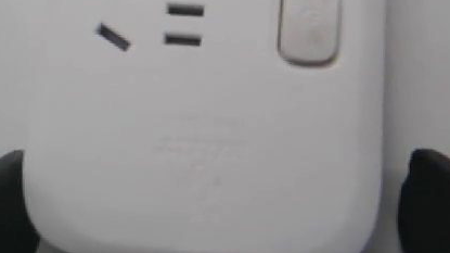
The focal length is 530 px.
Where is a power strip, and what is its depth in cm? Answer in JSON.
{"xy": [206, 135], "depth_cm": 9.7}
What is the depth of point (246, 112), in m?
0.10
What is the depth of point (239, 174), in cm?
9.5
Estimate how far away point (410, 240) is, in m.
0.12
